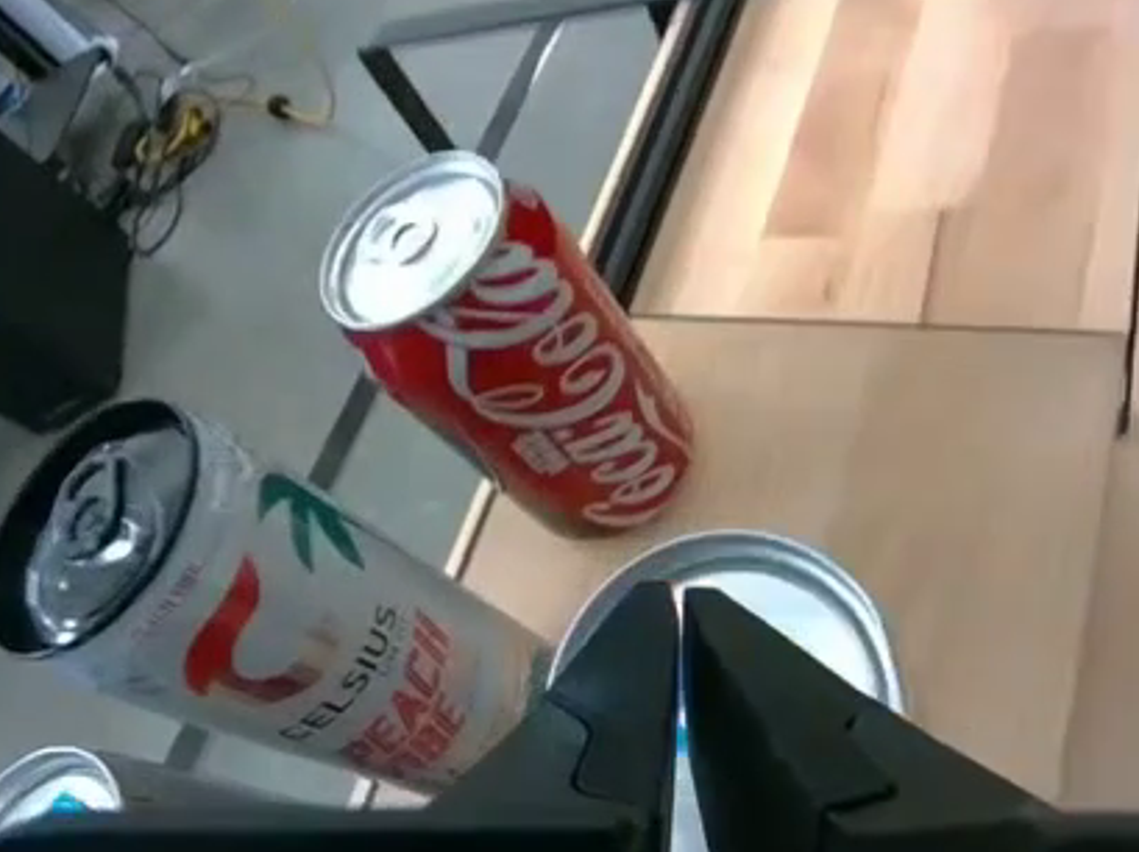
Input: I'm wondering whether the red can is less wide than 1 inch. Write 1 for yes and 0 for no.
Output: 0
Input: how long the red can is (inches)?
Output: 5.0 inches.
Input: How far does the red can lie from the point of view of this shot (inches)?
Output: 8.2 inches.
